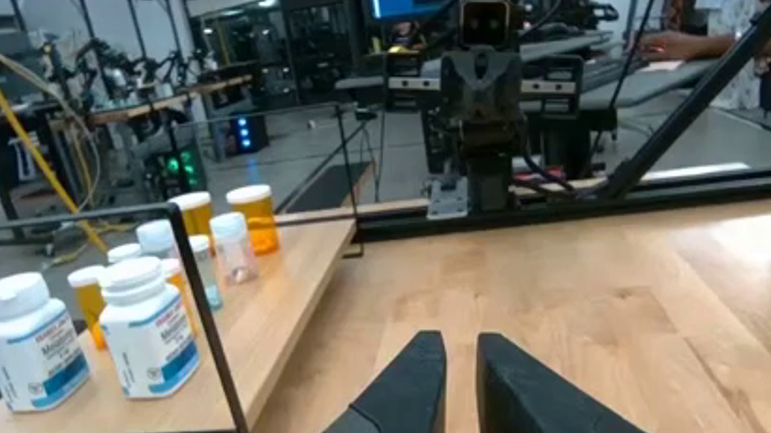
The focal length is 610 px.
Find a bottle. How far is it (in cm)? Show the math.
Pixel: (34, 357)
Endpoints: (3, 280), (56, 405)
Size in the image = sqrt((56 - 3)^2 + (405 - 280)^2) = 136 px
Physical size ≈ 8.8 cm
Distance = focal length * physical size / size in the image = 610 * 8.8 / 136 = 39.5 cm
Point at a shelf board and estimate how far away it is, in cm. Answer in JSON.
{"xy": [269, 308], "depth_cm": 50.6}
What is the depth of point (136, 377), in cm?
38.3
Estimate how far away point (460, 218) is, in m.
0.748
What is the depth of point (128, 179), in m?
4.581
